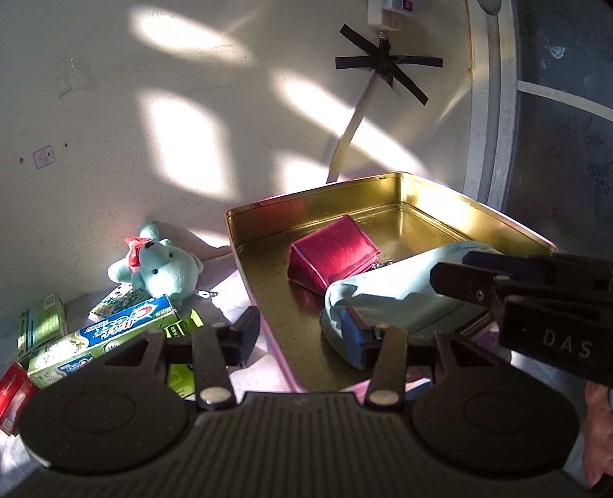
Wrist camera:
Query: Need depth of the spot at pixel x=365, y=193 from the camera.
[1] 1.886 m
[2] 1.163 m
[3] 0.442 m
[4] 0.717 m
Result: 3
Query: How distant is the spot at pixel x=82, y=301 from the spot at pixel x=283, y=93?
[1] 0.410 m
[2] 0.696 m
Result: 1
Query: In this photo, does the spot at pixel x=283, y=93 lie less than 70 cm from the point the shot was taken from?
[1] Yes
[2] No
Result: 1
